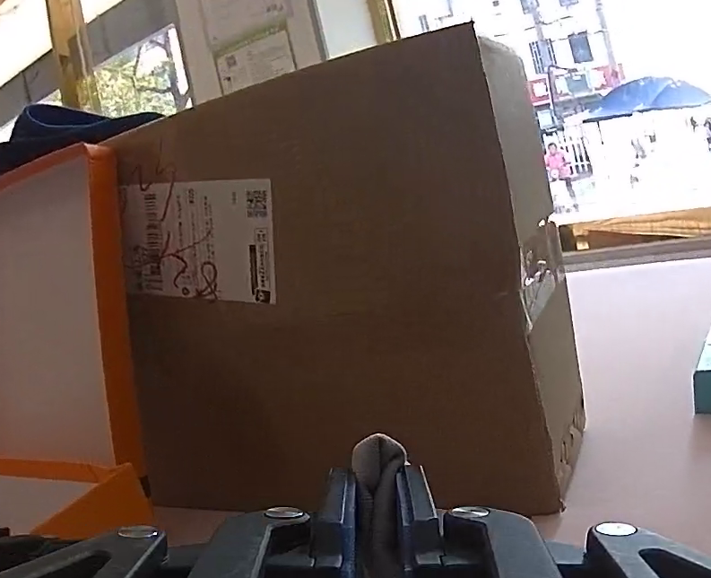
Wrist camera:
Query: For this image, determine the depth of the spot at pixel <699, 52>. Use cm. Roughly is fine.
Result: 279 cm
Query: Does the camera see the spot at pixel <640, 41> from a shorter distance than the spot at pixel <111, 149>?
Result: no
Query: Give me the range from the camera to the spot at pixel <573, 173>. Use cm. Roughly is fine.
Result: 331 cm
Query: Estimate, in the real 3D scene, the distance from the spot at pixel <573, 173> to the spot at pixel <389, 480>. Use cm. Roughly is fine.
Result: 344 cm
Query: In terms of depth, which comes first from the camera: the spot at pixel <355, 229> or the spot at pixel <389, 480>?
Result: the spot at pixel <389, 480>
